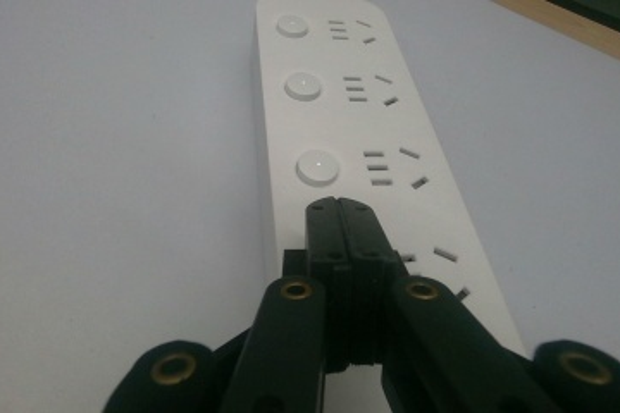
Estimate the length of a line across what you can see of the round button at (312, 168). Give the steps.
True size ~ 1.5 cm
Opposite edges: (297, 168), (340, 168)
Apparent size = 340 - 297 = 43 px
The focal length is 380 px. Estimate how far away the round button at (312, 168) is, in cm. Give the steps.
Depth = focal length * true size / apparent size = 380 * 1.5 / 43 = 13.3 cm
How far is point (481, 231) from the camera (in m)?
0.170
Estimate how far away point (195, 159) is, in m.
0.171
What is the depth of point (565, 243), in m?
0.173
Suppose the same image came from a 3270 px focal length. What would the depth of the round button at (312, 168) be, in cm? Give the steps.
Depth = focal length * true size / apparent size = 3270 * 1.5 / 43 = 114.1 cm
